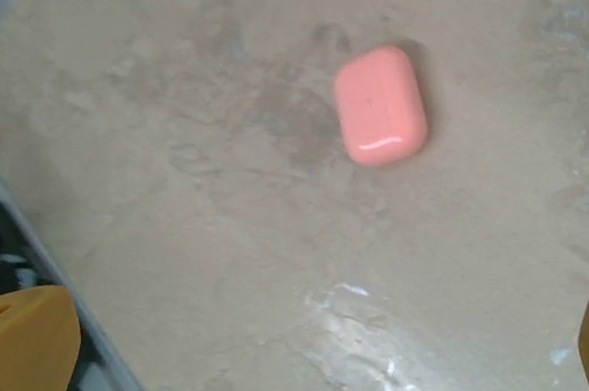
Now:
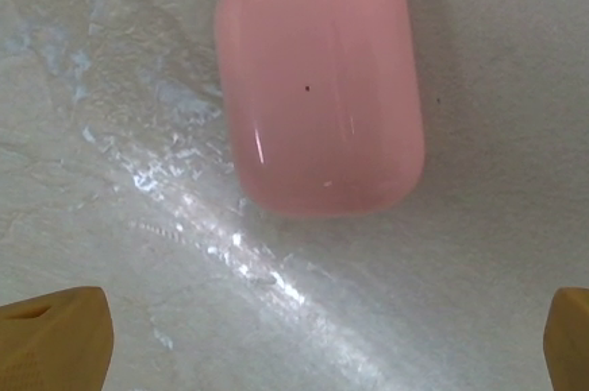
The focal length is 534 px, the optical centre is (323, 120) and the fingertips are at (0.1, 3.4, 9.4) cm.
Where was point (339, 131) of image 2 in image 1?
[384, 117]
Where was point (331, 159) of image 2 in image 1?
[382, 130]
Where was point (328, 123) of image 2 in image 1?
[379, 115]
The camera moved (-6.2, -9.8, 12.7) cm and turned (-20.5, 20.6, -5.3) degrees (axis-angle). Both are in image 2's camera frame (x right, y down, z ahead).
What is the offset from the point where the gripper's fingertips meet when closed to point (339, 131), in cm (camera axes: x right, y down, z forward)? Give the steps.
Same point in image 1: (384, 117)
Lens distortion: small
Corrected for the turn = (384, 117) rotated by (20.5, -20.6, 5.3) degrees = (194, -91)
Shift in y = -91 − 131 = -222 px
Pixels from centre = -91 − 120 = -211 px
Depth = (focal length × move down − pixels from centre × move ahead) / shift = (534 × (-9.8) − (-211) × 12.7) / (-222) = (-5233.2 − (-2679.7)) / (-222) = -2553.5 / (-222) = 11.5 cm
Right of the camera = (x − centre x) × depth / focal length = (339 − 323) × 11.5 / 534 = 0.3 cm
Down from the camera = (y − centre y) × depth / focal length = (131 − 120) × 11.5 / 534 = 0.2 cm
From the fingertips = (right, down, depth) − fingertips = (0.3, 0.2, 11.5) − (0.1, 3.4, 9.4) = (0.2, -3.2, 2.1) cm
Between the fingers? no
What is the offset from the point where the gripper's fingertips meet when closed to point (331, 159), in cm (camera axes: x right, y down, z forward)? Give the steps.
Same point in image 1: (382, 130)
Lens distortion: small
Corrected for the turn = (382, 130) rotated by (20.5, -20.6, 5.3) degrees = (191, -76)
Shift in y = -76 − 159 = -235 px
Pixels from centre = -76 − 120 = -196 px
Depth = (focal length × move down − pixels from centre × move ahead) / shift = (534 × (-9.8) − (-196) × 12.7) / (-235) = (-5233.2 − (-2489.2)) / (-235) = -2744 / (-235) = 11.7 cm
Right of the camera = (x − centre x) × depth / focal length = (331 − 323) × 11.7 / 534 = 0.2 cm
Down from the camera = (y − centre y) × depth / focal length = (159 − 120) × 11.7 / 534 = 0.9 cm
From the fingertips = (right, down, depth) − fingertips = (0.2, 0.9, 11.7) − (0.1, 3.4, 9.4) = (0.1, -2.5, 2.3) cm
Between the fingers? no
